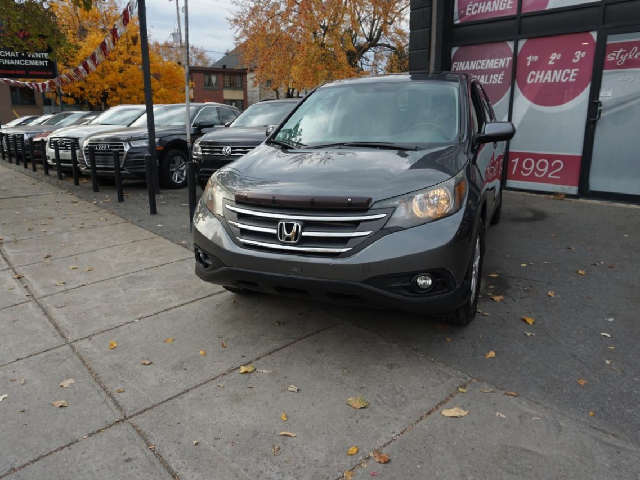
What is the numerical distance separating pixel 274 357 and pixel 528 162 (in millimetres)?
6758

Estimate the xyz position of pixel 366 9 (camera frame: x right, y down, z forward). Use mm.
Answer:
(2393, -11994, 25410)

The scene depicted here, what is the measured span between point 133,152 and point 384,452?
840 centimetres

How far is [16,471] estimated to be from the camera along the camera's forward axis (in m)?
2.30

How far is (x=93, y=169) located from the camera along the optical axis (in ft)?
30.8

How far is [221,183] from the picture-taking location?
11.5ft

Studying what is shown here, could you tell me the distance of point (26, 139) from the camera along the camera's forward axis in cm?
1571

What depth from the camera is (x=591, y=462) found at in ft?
7.54

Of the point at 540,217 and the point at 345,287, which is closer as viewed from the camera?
the point at 345,287

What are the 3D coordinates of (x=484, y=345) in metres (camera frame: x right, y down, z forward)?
(1.13, 0.73, 3.39)

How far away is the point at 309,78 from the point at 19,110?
31594 millimetres

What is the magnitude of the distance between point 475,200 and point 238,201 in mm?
1608

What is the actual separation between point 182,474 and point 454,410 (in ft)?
4.76

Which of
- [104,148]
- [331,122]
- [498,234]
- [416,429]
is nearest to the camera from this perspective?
[416,429]

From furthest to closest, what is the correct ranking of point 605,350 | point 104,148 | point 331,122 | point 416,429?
point 104,148 → point 331,122 → point 605,350 → point 416,429

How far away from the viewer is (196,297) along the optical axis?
4.28 m

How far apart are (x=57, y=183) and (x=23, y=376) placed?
9081 mm

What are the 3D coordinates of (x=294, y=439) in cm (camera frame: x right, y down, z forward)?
(-13, 102, 249)

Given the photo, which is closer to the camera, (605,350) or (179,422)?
(179,422)

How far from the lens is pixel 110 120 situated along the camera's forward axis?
11.8 meters

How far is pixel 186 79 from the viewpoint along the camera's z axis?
1985 cm

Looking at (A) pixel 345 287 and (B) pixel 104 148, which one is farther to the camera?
(B) pixel 104 148

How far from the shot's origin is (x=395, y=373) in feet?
10.1
